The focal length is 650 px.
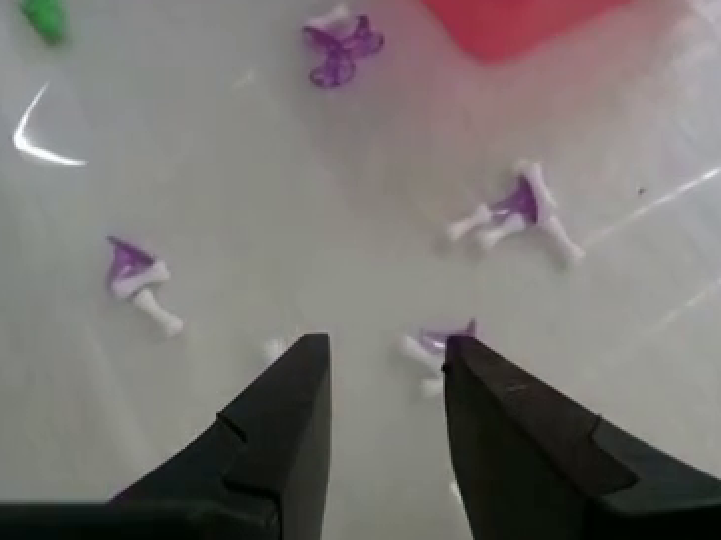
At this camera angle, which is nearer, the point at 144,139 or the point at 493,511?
the point at 493,511

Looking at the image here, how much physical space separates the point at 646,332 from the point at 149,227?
0.749 ft

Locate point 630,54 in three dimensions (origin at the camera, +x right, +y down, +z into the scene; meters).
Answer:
(0.142, -0.114, 0.343)

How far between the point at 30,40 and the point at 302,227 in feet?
0.576

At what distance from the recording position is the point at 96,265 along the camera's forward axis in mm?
286

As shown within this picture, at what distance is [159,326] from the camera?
0.278 meters

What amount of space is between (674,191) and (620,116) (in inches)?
1.84

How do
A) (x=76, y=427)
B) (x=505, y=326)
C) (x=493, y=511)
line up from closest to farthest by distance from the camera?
(x=493, y=511), (x=76, y=427), (x=505, y=326)

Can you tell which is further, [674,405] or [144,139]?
[144,139]

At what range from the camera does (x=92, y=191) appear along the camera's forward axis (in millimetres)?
298

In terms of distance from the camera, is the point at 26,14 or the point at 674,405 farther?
the point at 26,14

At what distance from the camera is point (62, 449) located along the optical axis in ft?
0.850

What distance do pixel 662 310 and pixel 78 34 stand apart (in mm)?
316

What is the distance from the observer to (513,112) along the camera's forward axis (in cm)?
32.7

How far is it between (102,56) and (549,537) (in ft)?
1.071

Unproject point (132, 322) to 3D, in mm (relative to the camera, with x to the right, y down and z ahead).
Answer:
(-99, 23, 278)

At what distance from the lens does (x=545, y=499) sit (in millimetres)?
70

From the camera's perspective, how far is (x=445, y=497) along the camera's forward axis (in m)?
0.262

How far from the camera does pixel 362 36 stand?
33.3 cm

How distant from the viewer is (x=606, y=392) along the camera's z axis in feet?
0.922

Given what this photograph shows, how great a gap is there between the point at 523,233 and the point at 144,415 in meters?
0.186

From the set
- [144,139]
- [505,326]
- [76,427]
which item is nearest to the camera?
[76,427]

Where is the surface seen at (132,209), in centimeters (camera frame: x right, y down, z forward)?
(-10.6, -2.8, 29.6)
